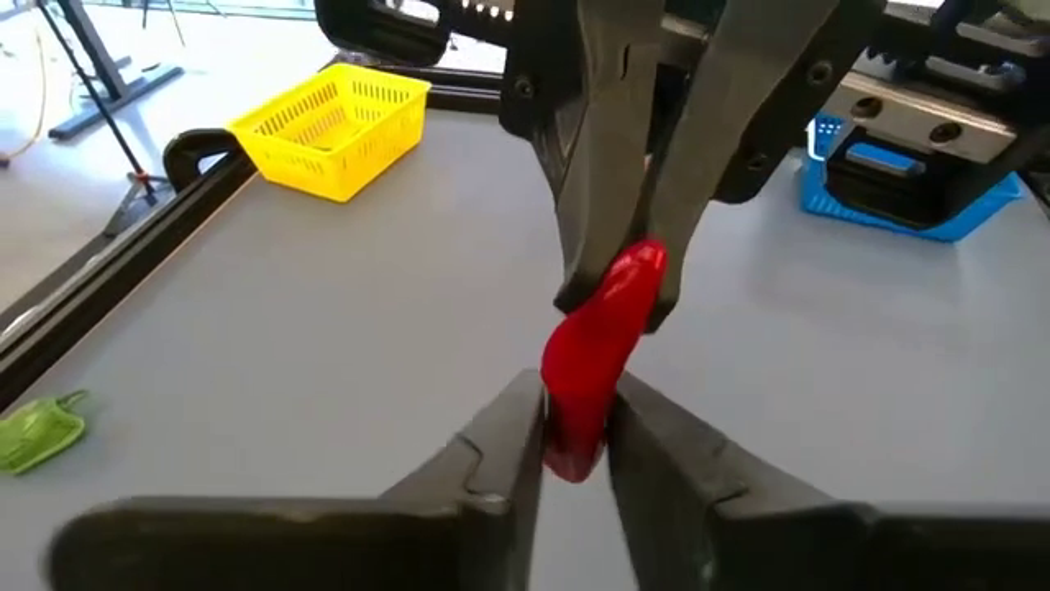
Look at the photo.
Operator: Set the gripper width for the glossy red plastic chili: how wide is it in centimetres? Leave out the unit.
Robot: 1.3
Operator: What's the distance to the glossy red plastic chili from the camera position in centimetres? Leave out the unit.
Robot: 8.3
